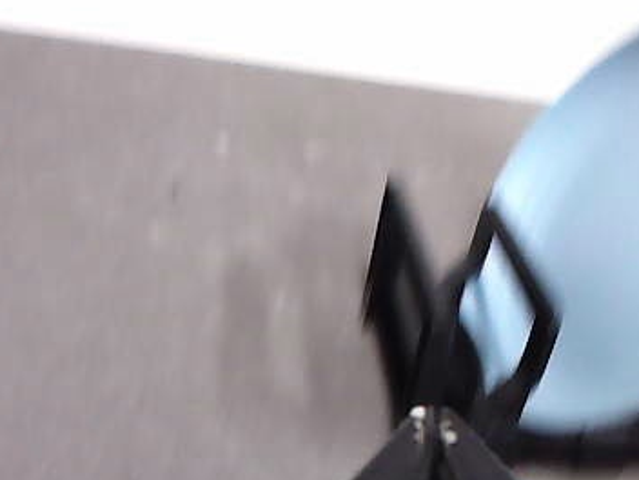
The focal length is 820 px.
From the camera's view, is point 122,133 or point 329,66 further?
point 329,66

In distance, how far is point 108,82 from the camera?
2.247 ft

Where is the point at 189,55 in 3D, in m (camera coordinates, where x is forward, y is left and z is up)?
(0.776, 0.115, 0.166)

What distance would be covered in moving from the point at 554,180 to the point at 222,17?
0.424 m

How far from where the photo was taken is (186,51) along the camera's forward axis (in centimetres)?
77.7

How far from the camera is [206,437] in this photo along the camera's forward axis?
0.348 m

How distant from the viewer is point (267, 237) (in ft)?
1.650

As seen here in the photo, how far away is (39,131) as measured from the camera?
1.930 feet

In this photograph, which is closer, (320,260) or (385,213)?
(385,213)

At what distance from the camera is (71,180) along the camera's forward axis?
0.533 meters

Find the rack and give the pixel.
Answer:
[456,313]

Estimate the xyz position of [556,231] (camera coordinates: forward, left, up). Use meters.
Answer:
(0.421, -0.124, 0.005)

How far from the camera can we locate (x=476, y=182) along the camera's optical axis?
622 mm

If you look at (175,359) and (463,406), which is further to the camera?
(175,359)

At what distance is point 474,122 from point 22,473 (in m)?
0.519

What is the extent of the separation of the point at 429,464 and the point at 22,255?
0.381 meters

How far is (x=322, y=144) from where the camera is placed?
2.105 feet

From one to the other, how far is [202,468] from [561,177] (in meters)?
0.236
